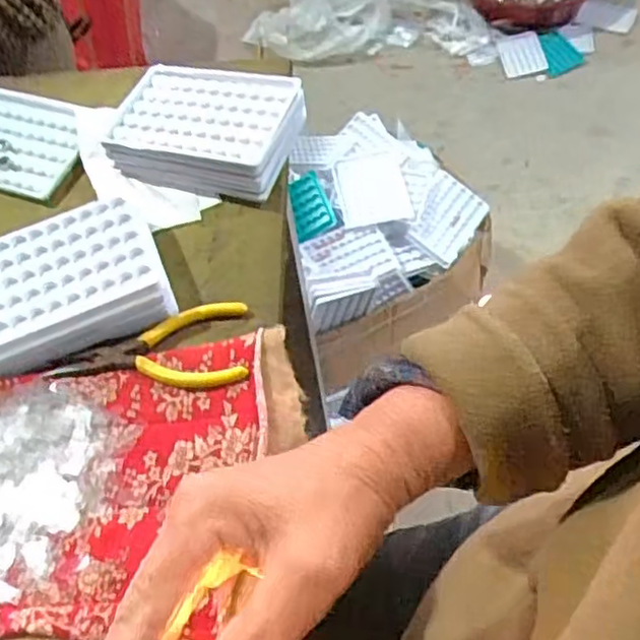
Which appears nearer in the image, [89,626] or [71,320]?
[89,626]

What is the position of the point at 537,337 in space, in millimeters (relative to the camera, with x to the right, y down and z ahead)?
(92, 7, 288)

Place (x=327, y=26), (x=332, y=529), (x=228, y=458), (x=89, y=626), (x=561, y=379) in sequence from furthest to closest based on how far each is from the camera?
(x=327, y=26), (x=228, y=458), (x=89, y=626), (x=561, y=379), (x=332, y=529)

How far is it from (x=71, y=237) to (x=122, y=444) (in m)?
0.14

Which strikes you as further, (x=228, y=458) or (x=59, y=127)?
(x=59, y=127)

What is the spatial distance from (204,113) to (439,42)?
4.280ft

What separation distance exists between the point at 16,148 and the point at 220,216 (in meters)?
0.18

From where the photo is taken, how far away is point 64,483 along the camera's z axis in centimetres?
38.1

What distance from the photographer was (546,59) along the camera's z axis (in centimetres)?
157.8

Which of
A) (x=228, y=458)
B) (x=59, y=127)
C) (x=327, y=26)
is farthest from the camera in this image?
(x=327, y=26)

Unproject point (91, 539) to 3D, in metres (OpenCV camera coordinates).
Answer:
(-0.121, 0.117, 0.364)

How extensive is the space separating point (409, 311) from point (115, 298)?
1.905 ft

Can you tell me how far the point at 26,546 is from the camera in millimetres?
362

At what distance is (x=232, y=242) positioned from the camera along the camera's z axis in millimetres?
479

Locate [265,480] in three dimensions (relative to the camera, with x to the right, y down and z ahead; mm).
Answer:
(-20, 60, 259)

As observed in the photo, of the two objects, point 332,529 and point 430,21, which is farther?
point 430,21

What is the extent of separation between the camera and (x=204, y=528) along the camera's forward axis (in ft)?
0.80

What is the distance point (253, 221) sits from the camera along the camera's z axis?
1.602 ft

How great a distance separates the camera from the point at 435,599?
1.409 ft

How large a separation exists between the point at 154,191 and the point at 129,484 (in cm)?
22.3

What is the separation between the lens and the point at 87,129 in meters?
0.53

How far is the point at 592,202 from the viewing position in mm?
1395

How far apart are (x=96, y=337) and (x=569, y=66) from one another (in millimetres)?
1477
